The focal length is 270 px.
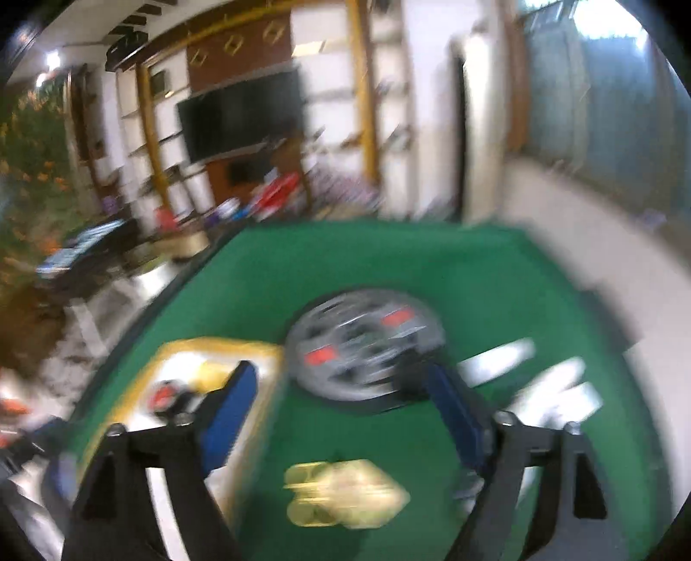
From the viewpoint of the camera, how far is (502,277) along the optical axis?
442mm

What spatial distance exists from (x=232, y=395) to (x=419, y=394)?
21.9cm

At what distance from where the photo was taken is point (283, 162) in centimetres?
206.6

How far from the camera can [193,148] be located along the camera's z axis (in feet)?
6.279

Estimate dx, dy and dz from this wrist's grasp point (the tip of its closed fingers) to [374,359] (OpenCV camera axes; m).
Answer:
(0.036, 0.049, 0.193)

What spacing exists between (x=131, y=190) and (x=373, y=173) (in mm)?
2695

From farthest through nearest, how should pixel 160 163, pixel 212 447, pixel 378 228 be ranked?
1. pixel 160 163
2. pixel 378 228
3. pixel 212 447

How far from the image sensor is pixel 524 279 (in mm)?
429

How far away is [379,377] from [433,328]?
114 millimetres

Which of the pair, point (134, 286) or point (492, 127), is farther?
point (134, 286)

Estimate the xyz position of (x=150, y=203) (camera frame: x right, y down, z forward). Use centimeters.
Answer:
(-216.3, -97.0, 224.7)

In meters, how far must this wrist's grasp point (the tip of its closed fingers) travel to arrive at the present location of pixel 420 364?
0.174

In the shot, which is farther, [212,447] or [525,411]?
[525,411]

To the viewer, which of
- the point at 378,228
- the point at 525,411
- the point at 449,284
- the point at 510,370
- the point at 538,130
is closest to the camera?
the point at 525,411

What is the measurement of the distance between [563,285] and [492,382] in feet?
1.022

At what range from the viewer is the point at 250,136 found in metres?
1.864

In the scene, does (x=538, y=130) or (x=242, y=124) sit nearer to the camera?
(x=538, y=130)

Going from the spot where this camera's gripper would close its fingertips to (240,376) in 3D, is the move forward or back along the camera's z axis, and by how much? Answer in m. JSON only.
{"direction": "back", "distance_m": 0.028}

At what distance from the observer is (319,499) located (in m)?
0.178

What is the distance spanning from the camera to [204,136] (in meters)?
1.848

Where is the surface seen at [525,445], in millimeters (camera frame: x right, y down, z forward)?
(55, 47, 57)

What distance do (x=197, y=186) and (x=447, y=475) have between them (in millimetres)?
2870

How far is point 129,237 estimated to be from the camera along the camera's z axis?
1.339 metres

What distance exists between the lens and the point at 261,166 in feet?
6.870

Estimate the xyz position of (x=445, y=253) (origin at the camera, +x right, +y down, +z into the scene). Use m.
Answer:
(0.211, -0.077, 0.528)

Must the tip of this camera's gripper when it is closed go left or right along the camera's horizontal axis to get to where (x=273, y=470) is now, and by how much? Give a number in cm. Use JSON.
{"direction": "left", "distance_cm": 7.2}

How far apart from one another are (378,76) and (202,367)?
7.311 ft
